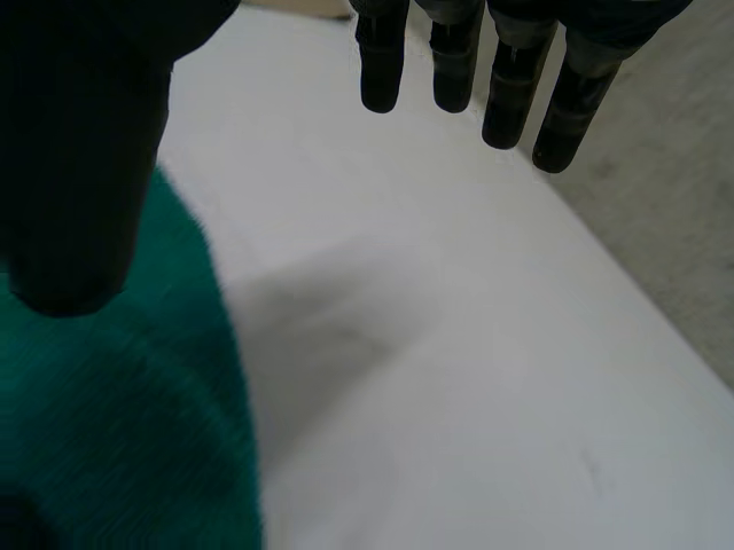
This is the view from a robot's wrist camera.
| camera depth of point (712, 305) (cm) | 60.3 |
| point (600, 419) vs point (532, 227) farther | point (532, 227) |
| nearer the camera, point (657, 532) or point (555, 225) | point (657, 532) |
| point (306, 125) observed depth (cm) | 41.3 |
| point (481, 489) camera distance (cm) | 28.5 |
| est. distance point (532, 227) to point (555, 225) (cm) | 7.0 |
